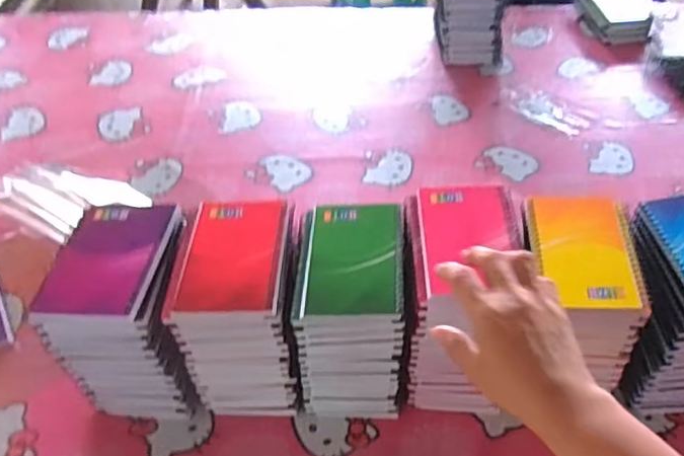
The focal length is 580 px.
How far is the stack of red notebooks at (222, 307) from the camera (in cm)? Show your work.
Edge pixels: (225, 202), (233, 416)
Actual size: about 20.6 cm
Apparent size = sqrt((233 - 225)^2 + (416 - 202)^2) = 214 px
Depth = focal length * actual size / apparent size = 580 * 20.6 / 214 = 55.8 cm
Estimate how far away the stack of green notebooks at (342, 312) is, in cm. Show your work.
Edge pixels: (349, 205), (349, 419)
Actual size: about 20.5 cm
Apparent size = 419 - 205 = 214 px
Depth = focal length * actual size / apparent size = 580 * 20.5 / 214 = 55.6 cm
